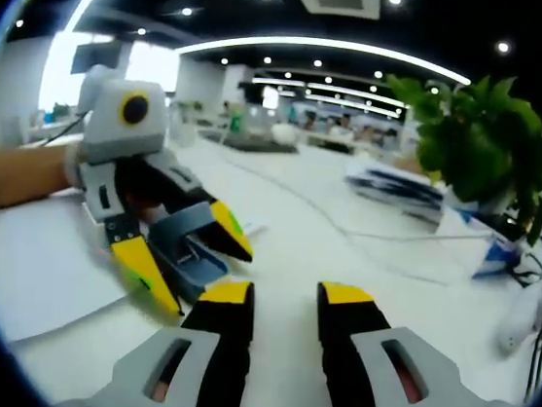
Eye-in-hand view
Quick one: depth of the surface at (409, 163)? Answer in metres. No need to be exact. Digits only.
1.26

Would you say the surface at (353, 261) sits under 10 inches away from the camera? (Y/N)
Y

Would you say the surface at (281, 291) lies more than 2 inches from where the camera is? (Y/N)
Y

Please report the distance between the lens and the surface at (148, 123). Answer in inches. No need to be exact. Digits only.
5

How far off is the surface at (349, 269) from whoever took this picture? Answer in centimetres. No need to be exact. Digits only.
16

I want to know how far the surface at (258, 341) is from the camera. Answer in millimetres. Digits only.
93

